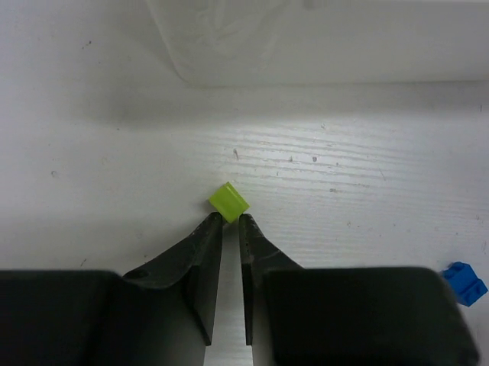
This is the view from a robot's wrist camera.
**Going to the yellow-green brick at <226, 200> after the blue brick at <461, 276>, would the gripper head left or right?
[a] right [b] left**
[b] left

**Which way, right or left in the image, would the yellow-green brick at <226, 200> be shoved if the blue brick at <461, 276> were pushed straight into it?
[a] left [b] right**
[a] left

**If the image is read out row by row starting from the top, is the blue brick at <461, 276> reached before the yellow-green brick at <226, 200>?
[a] no [b] yes**
[a] no

